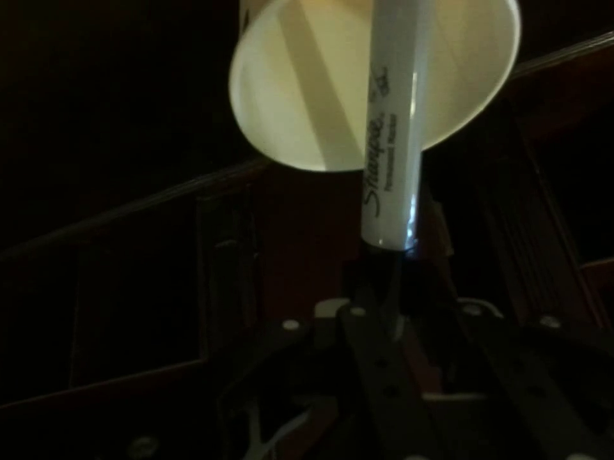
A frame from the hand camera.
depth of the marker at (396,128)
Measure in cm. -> 14.2 centimetres from the camera.
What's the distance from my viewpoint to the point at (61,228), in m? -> That's 0.401 metres.
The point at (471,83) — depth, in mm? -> I'd say 157 millimetres.
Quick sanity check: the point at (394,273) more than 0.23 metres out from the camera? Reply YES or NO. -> NO
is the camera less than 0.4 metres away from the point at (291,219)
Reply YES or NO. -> YES
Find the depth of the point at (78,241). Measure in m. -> Somewhere near 0.402 metres.
